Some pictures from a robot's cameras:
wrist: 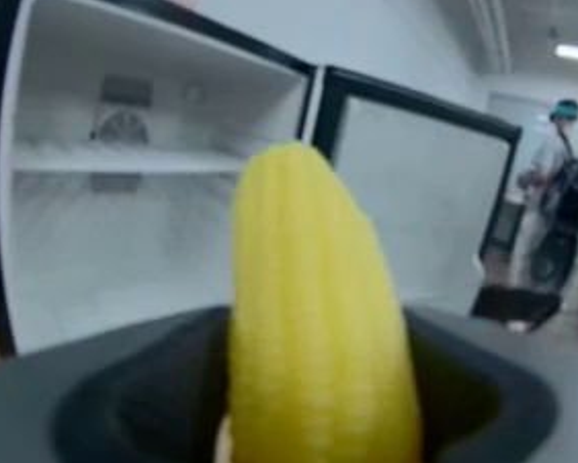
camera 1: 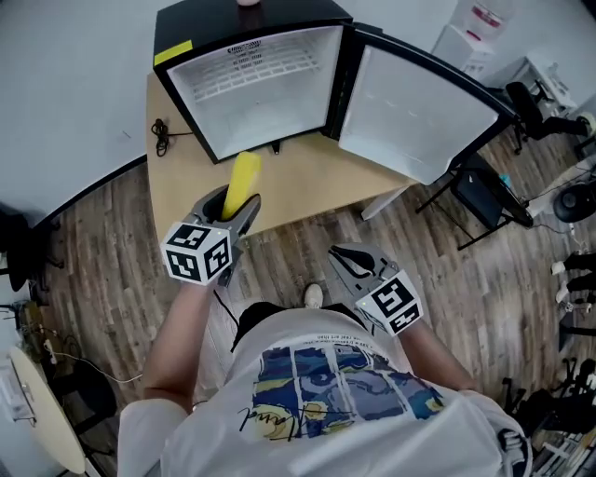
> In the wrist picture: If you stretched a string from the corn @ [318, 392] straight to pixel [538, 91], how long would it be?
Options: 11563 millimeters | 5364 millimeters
5364 millimeters
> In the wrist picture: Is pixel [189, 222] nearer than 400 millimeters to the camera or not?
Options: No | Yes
No
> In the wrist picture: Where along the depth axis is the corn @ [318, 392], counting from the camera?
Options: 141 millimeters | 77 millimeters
77 millimeters
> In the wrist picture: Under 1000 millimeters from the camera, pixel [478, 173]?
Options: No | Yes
Yes
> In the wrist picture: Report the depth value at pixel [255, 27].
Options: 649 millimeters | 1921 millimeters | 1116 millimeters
1116 millimeters
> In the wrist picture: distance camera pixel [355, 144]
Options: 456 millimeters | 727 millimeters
456 millimeters
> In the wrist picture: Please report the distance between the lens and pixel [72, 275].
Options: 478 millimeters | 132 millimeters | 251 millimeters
478 millimeters
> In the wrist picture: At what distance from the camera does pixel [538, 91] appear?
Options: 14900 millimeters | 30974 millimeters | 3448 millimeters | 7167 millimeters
3448 millimeters
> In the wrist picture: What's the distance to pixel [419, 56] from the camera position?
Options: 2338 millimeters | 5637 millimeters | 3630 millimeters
2338 millimeters
